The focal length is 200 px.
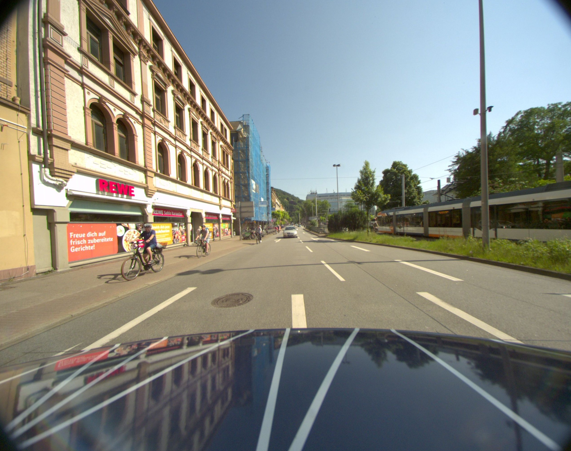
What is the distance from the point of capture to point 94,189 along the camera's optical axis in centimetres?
913

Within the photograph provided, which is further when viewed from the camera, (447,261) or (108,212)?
(108,212)

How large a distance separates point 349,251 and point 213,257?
7914 mm

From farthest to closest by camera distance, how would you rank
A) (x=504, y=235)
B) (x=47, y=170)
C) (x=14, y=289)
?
(x=504, y=235) → (x=47, y=170) → (x=14, y=289)

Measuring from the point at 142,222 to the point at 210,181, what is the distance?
1083 cm

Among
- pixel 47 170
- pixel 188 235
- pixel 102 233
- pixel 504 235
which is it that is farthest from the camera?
pixel 188 235

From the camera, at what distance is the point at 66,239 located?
26.8 feet

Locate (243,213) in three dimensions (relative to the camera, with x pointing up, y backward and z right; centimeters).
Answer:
(133, -2290, -465)

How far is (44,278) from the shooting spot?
283 inches

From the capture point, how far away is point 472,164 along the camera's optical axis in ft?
81.4

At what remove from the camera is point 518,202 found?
11132 mm

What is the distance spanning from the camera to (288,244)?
687 inches

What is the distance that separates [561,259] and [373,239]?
11889 mm

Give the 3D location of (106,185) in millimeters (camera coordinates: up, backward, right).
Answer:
(1841, -9517, -8212)

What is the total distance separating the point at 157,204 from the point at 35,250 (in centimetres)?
652

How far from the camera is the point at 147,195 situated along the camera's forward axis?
1218 centimetres

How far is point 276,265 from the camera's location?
8280 millimetres

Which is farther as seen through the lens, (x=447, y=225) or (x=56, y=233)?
(x=447, y=225)

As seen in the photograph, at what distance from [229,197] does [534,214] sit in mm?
28108

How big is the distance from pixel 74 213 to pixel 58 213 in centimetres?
80

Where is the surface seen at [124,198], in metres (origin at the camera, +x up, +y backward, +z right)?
(1.37, -10.68, -8.33)

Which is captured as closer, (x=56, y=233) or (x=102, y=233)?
(x=56, y=233)

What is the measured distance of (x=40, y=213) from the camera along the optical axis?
738cm
